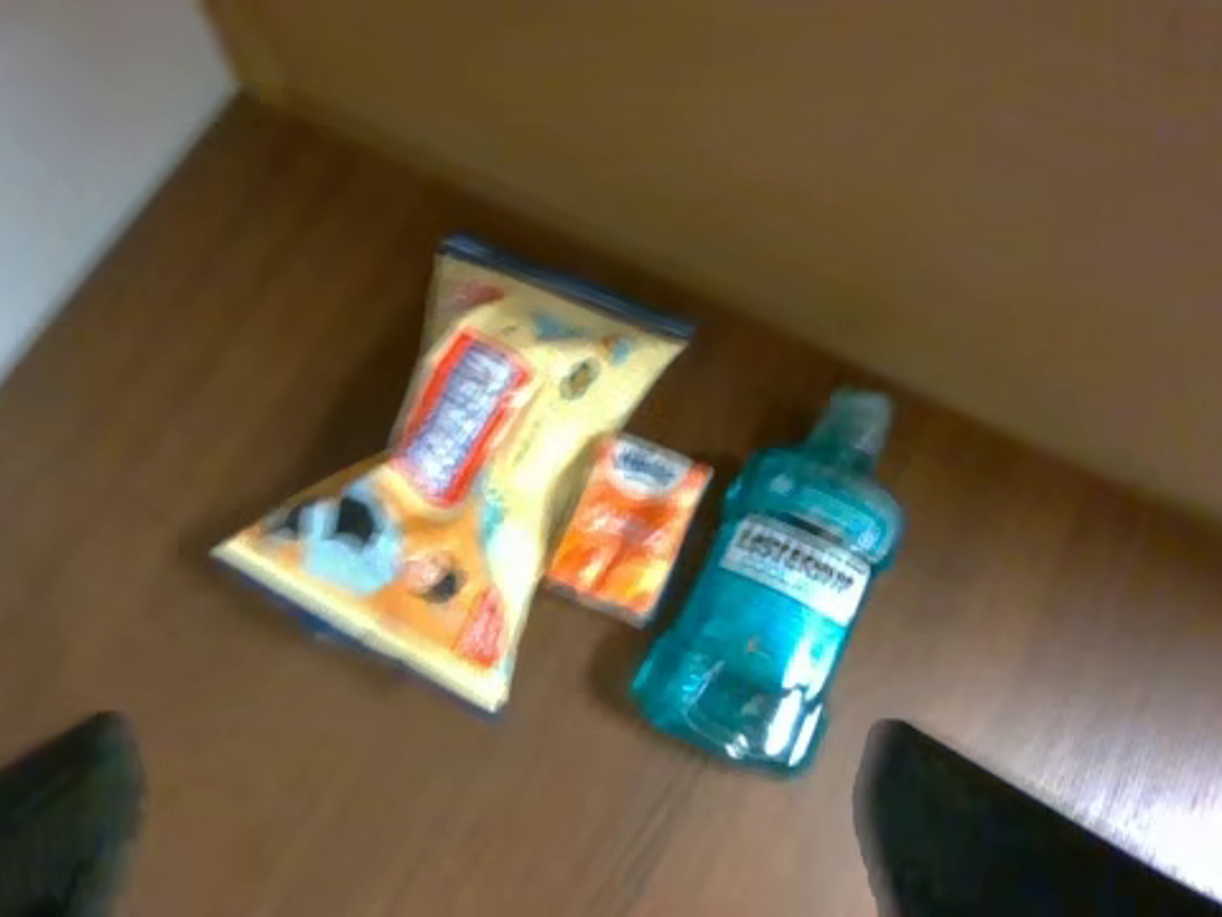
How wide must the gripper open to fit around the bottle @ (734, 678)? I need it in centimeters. 6.5 cm.
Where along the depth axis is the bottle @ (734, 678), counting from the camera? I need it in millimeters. 343 mm.
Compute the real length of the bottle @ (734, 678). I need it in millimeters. 175 mm.
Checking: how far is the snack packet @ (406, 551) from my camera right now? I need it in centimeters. 33.1 cm.
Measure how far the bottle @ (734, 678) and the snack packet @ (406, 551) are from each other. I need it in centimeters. 14.6 cm.
